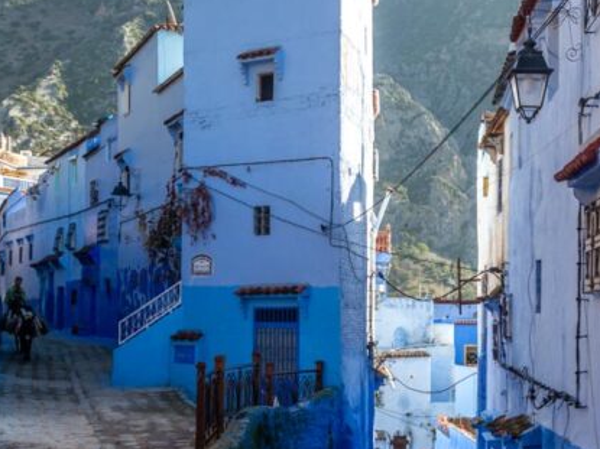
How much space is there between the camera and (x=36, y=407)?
16.7 metres

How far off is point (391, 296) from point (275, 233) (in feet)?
64.8

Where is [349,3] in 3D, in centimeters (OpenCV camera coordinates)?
(118, -513, 2316)

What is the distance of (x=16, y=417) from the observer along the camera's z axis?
15.0 metres

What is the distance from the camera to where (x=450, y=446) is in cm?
2944

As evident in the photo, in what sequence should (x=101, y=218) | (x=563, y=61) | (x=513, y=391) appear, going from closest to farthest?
(x=563, y=61) < (x=513, y=391) < (x=101, y=218)

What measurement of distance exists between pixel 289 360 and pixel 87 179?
1621cm

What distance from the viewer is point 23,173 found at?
5385 cm

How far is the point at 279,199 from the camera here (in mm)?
22424

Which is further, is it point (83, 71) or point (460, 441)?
point (83, 71)

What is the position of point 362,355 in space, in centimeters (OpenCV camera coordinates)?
(152, 320, 2343)

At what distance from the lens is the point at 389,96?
72.6 m

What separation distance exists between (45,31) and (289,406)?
209 ft

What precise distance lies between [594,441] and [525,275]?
520cm

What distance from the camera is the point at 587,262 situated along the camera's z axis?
10.3 m

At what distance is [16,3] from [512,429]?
74327mm

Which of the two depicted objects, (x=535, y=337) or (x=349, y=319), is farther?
(x=349, y=319)

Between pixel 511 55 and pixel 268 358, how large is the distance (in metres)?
11.0

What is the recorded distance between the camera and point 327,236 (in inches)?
871

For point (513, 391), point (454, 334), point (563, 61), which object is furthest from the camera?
point (454, 334)

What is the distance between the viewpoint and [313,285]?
72.5 feet

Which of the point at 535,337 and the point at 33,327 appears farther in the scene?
the point at 33,327

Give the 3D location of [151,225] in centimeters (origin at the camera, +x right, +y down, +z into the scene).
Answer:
(-406, 7, 2712)
